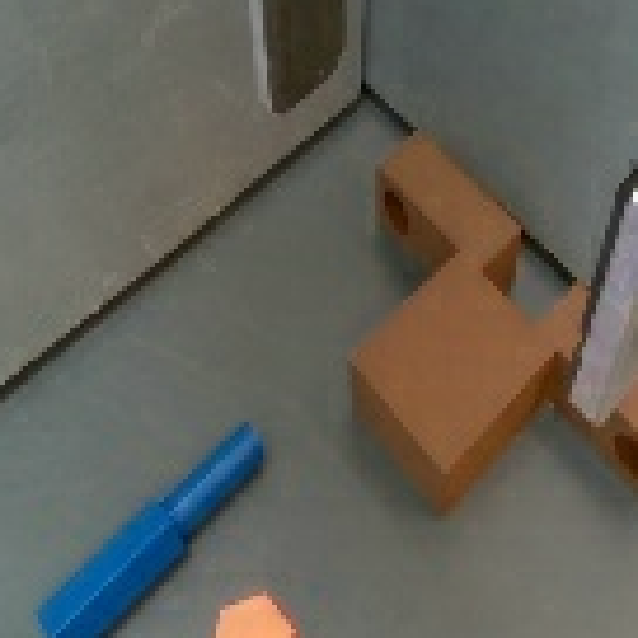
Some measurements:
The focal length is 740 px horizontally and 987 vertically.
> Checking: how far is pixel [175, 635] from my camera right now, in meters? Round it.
0.30
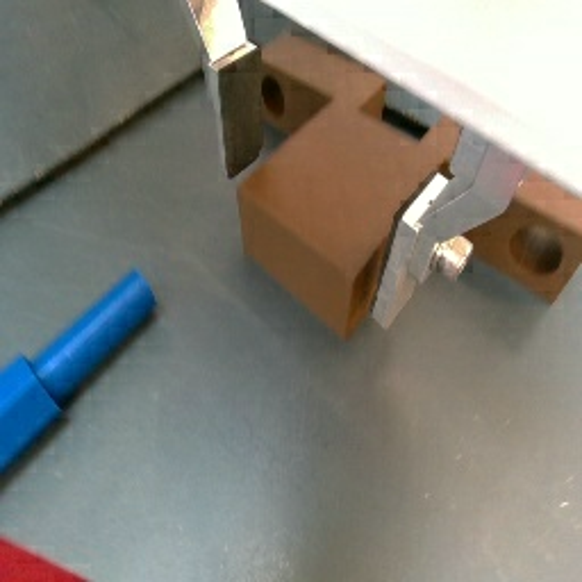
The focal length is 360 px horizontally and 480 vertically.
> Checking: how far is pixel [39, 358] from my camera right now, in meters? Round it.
0.13
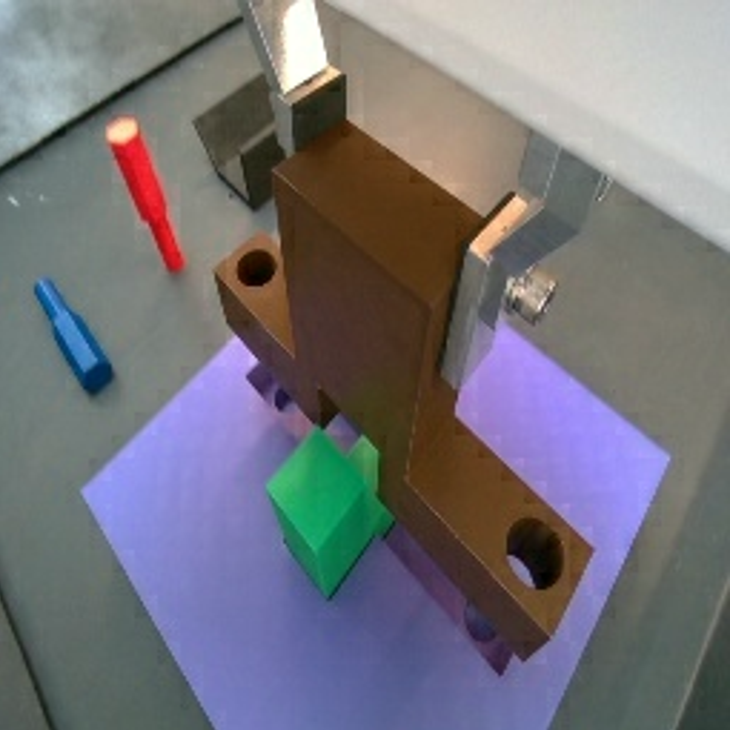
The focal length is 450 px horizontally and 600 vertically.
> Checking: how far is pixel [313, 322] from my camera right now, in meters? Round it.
0.17
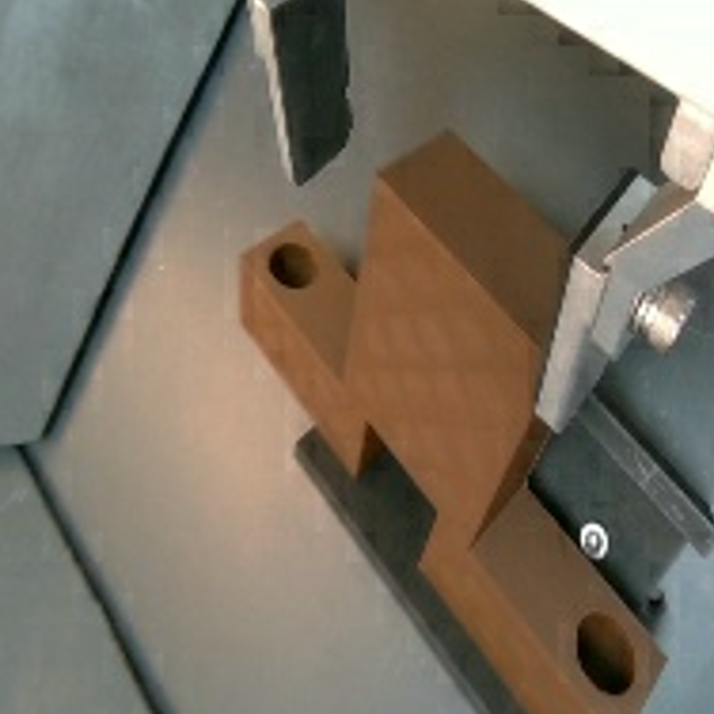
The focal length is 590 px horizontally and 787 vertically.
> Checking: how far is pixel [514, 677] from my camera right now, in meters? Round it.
0.19
